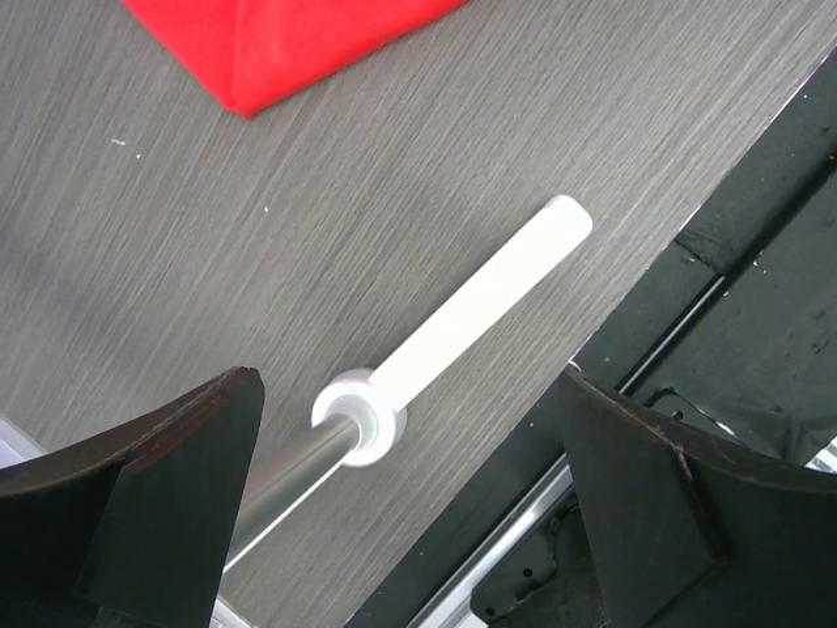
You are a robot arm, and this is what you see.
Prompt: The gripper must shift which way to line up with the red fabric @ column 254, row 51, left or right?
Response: left

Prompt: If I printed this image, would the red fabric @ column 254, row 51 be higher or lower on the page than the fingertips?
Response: higher

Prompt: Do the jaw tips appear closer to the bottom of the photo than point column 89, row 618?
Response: no

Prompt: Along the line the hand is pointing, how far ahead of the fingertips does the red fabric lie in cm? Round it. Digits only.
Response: 23

